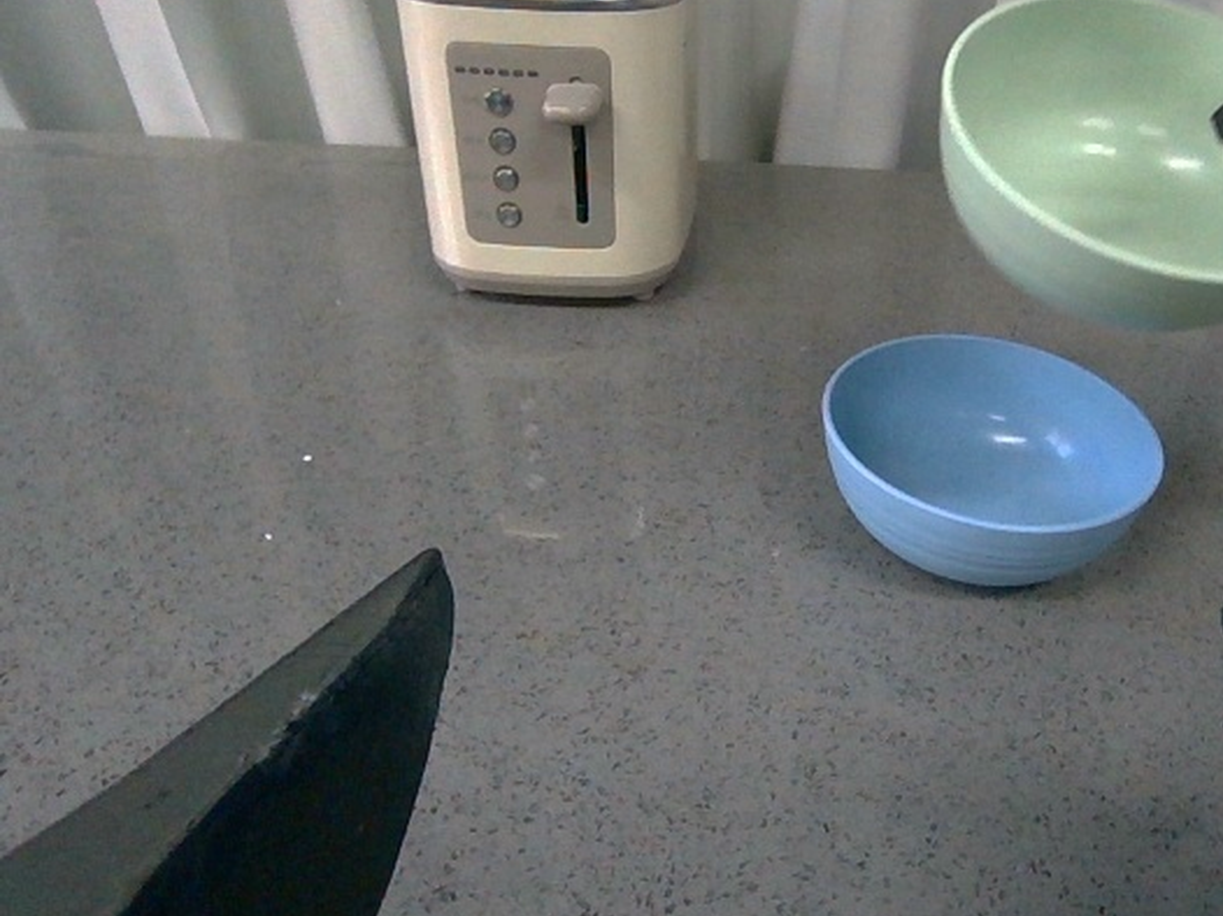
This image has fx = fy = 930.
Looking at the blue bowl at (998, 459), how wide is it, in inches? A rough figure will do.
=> Maybe 5 inches.
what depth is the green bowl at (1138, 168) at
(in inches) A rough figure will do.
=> I'd estimate 15 inches.
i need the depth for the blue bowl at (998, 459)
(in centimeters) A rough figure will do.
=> Estimated at 42 centimeters.
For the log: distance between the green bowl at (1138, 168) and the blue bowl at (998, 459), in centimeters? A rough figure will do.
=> Looks like 14 centimeters.
